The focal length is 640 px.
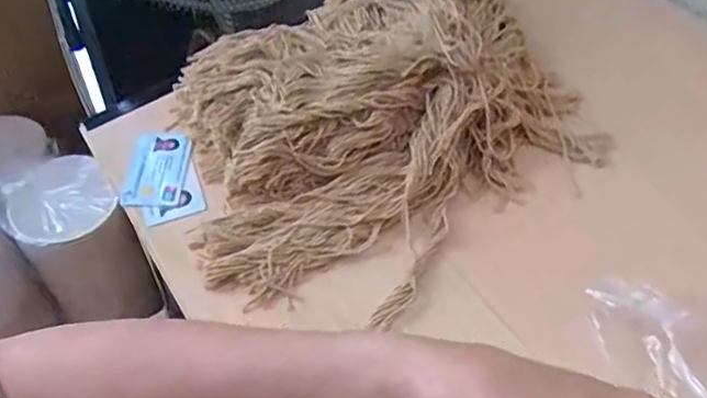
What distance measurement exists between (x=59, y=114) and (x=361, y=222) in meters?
0.798

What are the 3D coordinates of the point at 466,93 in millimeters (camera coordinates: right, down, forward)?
(94, -90, 560)

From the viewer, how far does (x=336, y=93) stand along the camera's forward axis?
552 mm

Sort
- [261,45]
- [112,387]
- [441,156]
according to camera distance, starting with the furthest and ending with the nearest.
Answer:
[261,45] > [441,156] > [112,387]

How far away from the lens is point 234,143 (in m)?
0.554

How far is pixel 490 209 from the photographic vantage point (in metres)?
0.544

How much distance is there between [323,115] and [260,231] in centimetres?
11.4

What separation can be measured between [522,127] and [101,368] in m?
0.412

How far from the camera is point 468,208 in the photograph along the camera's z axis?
0.543m

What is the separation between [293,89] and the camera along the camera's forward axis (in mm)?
557

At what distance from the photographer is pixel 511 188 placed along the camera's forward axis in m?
0.554

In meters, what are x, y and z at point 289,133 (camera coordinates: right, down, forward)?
(-0.055, -0.056, 0.540)

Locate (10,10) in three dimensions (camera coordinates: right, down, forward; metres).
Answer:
(-0.489, -0.271, 0.862)

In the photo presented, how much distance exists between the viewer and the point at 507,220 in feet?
1.780

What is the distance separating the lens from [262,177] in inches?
21.10

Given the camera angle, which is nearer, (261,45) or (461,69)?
(461,69)

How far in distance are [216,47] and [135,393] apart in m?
0.435

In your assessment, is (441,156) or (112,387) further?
(441,156)

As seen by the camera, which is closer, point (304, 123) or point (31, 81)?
point (304, 123)

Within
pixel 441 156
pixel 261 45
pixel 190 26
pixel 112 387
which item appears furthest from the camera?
pixel 190 26

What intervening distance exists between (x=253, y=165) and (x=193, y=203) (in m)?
0.070

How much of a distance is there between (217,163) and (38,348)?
0.284m

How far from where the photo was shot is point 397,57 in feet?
1.827
